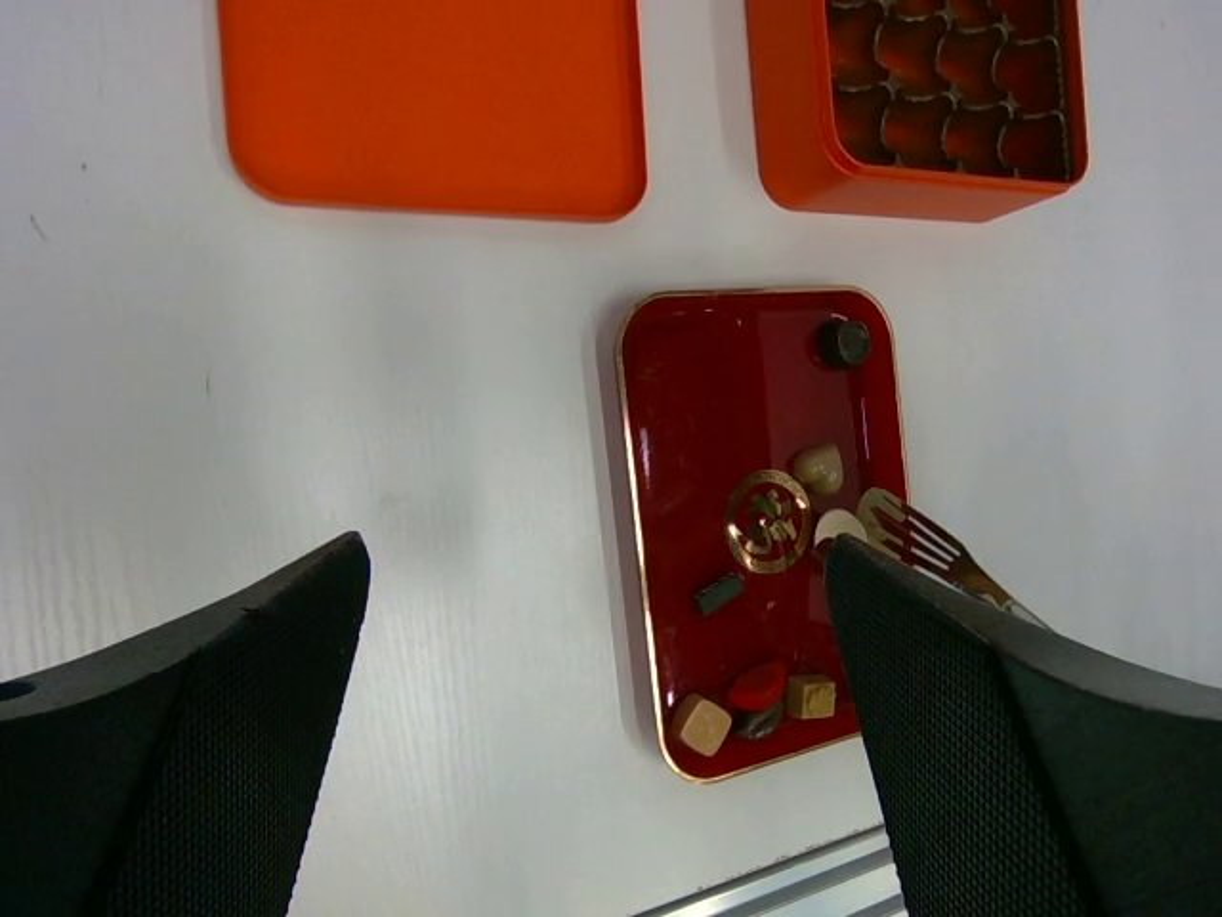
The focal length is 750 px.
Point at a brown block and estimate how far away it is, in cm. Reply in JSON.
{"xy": [808, 692], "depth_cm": 39.1}
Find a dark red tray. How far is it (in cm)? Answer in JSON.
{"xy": [728, 392], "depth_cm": 39.0}
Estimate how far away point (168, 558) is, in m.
0.292
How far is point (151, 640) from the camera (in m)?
0.093
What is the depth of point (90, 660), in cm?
8.8
